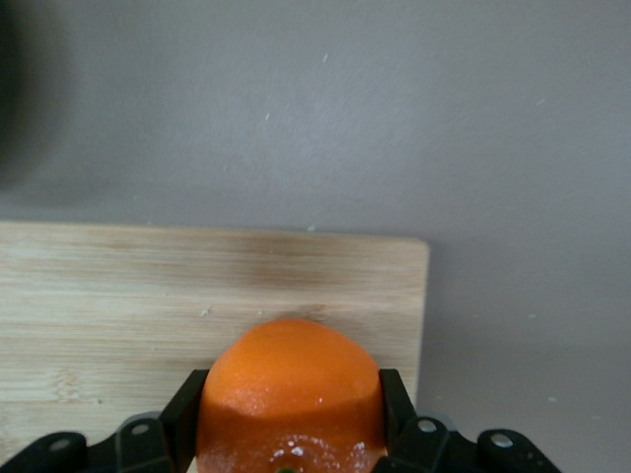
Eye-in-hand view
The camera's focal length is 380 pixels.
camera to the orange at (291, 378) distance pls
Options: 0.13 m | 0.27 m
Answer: 0.13 m
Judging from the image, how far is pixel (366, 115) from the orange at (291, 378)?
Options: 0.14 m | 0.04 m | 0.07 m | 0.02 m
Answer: 0.14 m
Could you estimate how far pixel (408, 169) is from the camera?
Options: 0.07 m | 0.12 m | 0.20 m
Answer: 0.20 m
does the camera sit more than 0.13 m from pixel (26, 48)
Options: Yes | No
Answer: Yes
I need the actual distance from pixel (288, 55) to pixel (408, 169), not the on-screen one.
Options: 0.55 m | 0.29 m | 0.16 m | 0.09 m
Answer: 0.09 m
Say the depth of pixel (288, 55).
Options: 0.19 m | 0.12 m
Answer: 0.19 m
